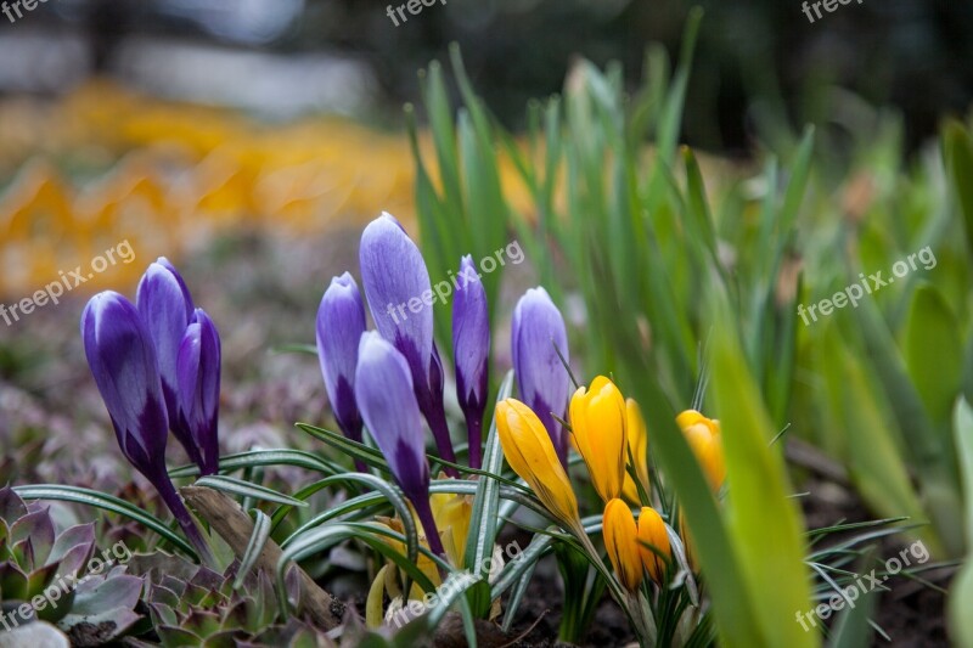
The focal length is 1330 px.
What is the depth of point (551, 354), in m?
0.448
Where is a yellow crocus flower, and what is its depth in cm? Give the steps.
Position in the image: (536, 460)
Edge pixels: (502, 400), (581, 533)
Size in the image = √((581 − 502)² + (533 − 400)²) = 155 px
Actual size ≈ 4.9 cm
Depth = focal length × actual size / size in the image = 1330 × 4.9 / 155 = 42.0 cm
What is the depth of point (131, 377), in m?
0.421
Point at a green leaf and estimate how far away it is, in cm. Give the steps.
Position in the image: (485, 512)
Edge pixels: (476, 614), (510, 371)
Size in the image = √((510 − 476)² + (614 − 371)²) = 245 px
Actual size ≈ 7.8 cm
Depth = focal length × actual size / size in the image = 1330 × 7.8 / 245 = 42.3 cm
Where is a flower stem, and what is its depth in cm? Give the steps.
Position in the image: (185, 520)
Edge pixels: (161, 480), (213, 565)
Size in the image = √((213 − 161)² + (565 − 480)²) = 100 px
Actual size ≈ 3.3 cm
Depth = focal length × actual size / size in the image = 1330 × 3.3 / 100 = 43.9 cm
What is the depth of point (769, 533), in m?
0.350
